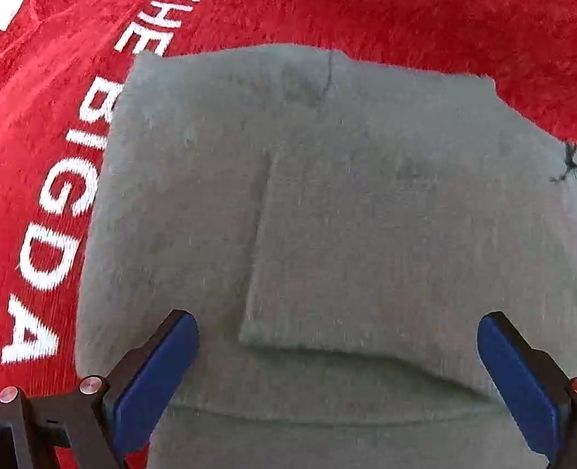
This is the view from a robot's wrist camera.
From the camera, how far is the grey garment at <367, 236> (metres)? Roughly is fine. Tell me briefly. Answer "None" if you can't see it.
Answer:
It's about 0.15 m away.
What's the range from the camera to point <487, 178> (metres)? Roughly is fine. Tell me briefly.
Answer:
0.18 m from the camera.
